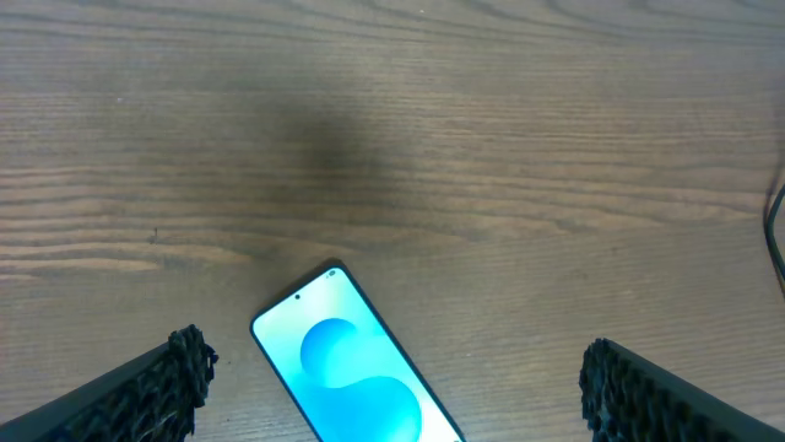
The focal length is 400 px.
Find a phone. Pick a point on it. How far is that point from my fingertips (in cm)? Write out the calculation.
Where the fingertips would meet: at (391, 362), depth ≈ 9.5 cm
Phone: at (363, 397), depth ≈ 25.9 cm
Ahead = object depth − fingertip depth = 25.9 − 9.5 = 16.4 cm
Right of the fingertips ≈ -2.0 cm
Down from the fingertips ≈ 8.1 cm
Straight-line distance = √(ahead² + right² + down²) = √(16.4² + (-2.0)² + 8.1²) = 18.4 cm
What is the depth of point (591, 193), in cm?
34.3
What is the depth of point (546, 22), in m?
0.397
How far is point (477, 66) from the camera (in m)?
0.366
